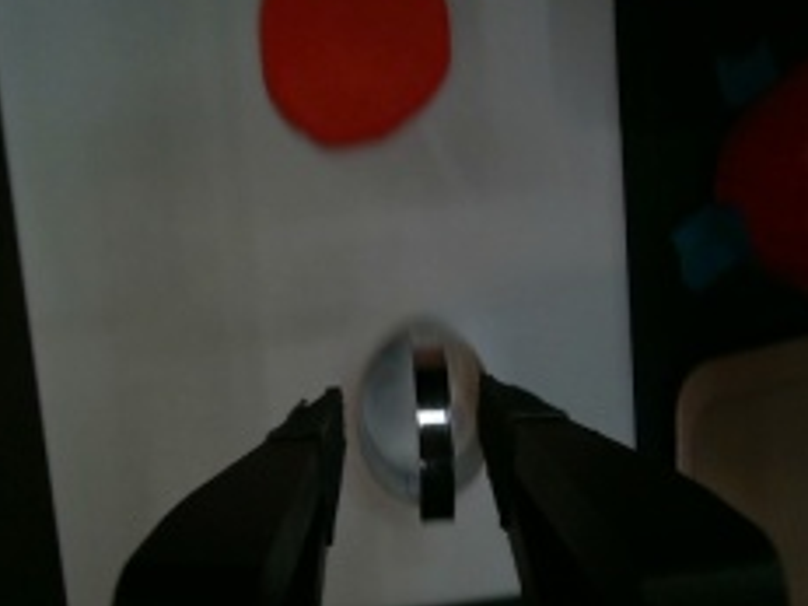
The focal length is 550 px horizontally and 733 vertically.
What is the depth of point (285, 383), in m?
0.252
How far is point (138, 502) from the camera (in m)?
0.256
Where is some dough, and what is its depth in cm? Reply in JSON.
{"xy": [355, 19], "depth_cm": 23.9}
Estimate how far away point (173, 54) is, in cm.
24.0
